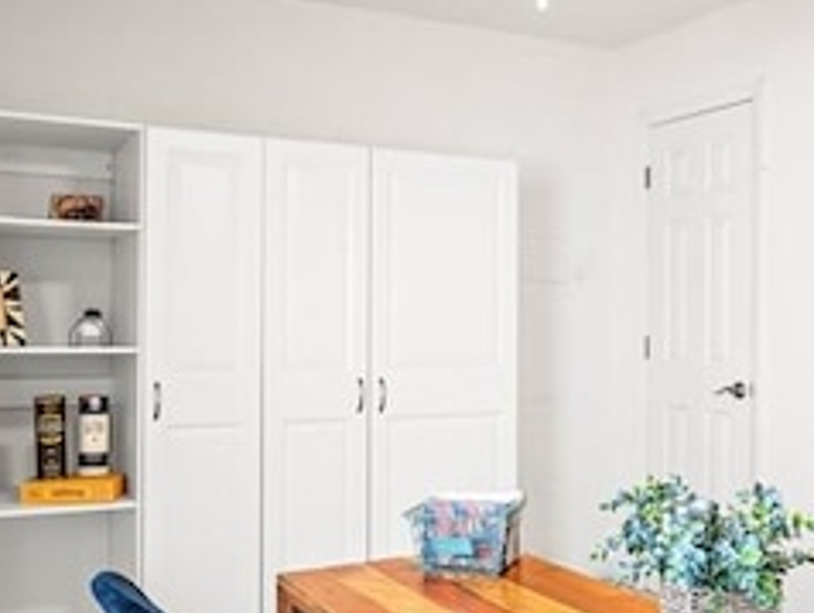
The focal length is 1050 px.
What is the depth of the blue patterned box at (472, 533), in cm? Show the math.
Edge pixels: (405, 515), (521, 515)
Real size ≈ 22.8 cm
Apparent size = 521 − 405 = 116 px
Depth = focal length × real size / apparent size = 1050 × 22.8 / 116 = 206.4 cm
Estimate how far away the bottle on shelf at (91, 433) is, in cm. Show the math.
Edge pixels: (93, 393), (93, 474)
Real size ≈ 27.8 cm
Apparent size = 474 − 393 = 81 px
Depth = focal length × real size / apparent size = 1050 × 27.8 / 81 = 360.4 cm
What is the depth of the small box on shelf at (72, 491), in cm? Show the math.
Edge pixels: (17, 494), (126, 485)
Real size ≈ 36.1 cm
Apparent size = √((126 − 17)² + (494 − 485)²) = 109 px
Depth = focal length × real size / apparent size = 1050 × 36.1 / 109 = 347.8 cm
